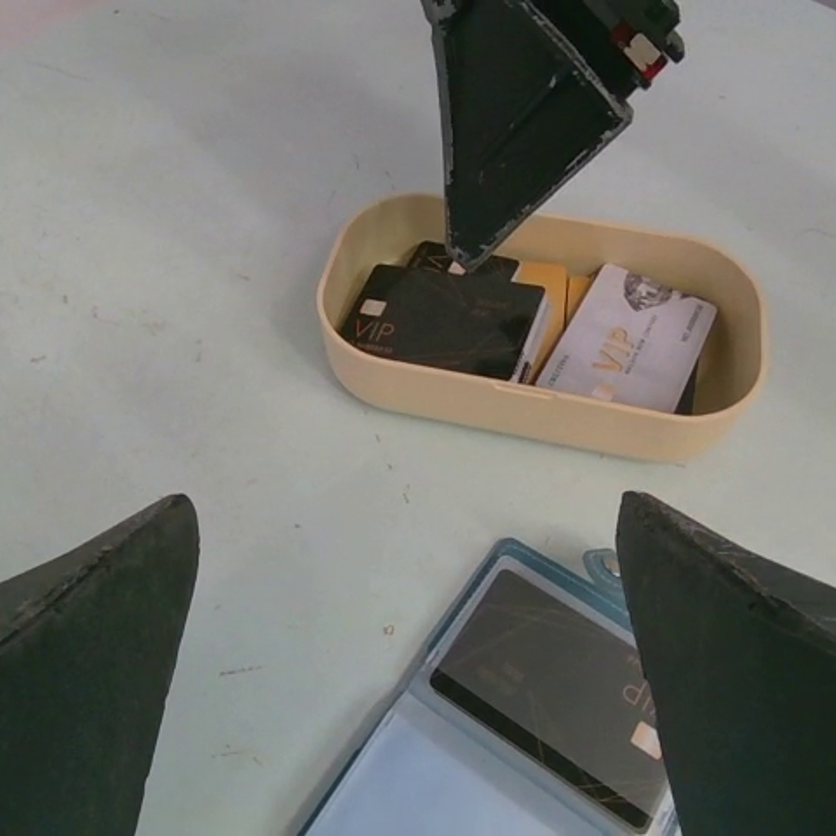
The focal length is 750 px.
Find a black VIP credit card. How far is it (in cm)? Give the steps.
Location: (537, 671)
Endpoints: (533, 758), (615, 635)
Apparent size = sqrt((615 - 533)**2 + (758 - 635)**2) = 148 px
Actual size ~ 5.3 cm
Depth = focal length * actual size / apparent size = 750 * 5.3 / 148 = 26.9 cm
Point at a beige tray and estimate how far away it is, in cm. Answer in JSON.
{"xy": [458, 399], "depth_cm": 31.0}
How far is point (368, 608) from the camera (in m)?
0.292
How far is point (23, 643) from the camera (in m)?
0.083
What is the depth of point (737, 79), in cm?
47.0
